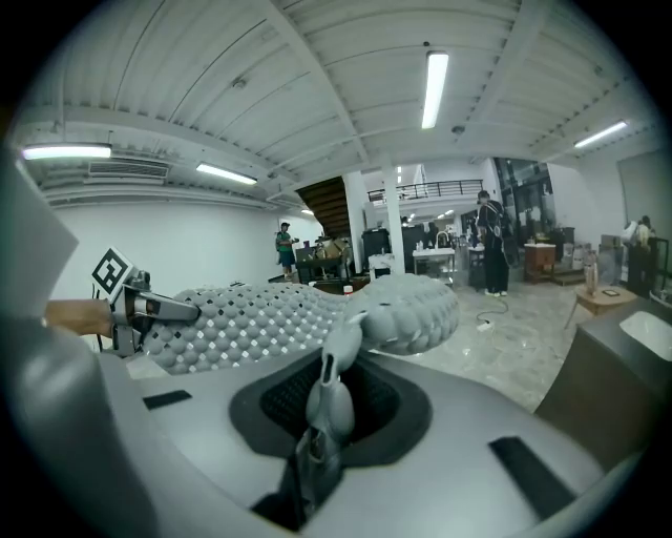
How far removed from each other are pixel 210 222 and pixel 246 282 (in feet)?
5.557

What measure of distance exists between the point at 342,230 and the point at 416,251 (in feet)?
9.341

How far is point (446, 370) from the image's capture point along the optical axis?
1021mm

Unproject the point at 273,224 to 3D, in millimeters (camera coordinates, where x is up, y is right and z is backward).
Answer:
(1453, -2106, -4718)

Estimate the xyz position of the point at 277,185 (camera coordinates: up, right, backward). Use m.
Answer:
(2.103, -1.540, -3.516)

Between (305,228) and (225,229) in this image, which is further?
(305,228)

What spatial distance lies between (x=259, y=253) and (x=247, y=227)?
2.659 feet

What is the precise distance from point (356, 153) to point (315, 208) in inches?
82.24

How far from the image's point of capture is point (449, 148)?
230.6 cm

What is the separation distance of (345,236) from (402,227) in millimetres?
1700

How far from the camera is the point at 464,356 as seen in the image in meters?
1.094

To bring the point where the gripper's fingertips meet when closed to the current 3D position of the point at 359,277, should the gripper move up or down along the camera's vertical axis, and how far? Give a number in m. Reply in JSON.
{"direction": "down", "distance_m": 0.122}

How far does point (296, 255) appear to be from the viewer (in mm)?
3746

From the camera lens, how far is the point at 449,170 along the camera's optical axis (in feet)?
19.827

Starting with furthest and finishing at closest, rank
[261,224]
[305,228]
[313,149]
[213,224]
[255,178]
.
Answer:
[305,228], [261,224], [213,224], [255,178], [313,149]

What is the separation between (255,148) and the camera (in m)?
2.039

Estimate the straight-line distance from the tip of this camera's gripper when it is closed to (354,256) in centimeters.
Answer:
343.5

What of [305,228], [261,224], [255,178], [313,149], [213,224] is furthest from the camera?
[305,228]

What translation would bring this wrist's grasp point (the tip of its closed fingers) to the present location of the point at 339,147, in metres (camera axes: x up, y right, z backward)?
(2.318, 0.008, -2.394)

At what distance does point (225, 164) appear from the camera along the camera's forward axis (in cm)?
215.9

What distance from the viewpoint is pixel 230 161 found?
6.962 ft

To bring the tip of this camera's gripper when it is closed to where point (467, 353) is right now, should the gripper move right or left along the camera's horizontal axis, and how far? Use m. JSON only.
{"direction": "right", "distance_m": 1.183}

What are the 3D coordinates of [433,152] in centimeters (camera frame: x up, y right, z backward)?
(232.6, 185.6, -244.3)

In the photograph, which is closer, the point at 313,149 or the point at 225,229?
the point at 313,149

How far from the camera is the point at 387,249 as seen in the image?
3115 millimetres

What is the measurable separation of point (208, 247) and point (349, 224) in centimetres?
384.1

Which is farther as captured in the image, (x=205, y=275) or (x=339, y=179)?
(x=339, y=179)
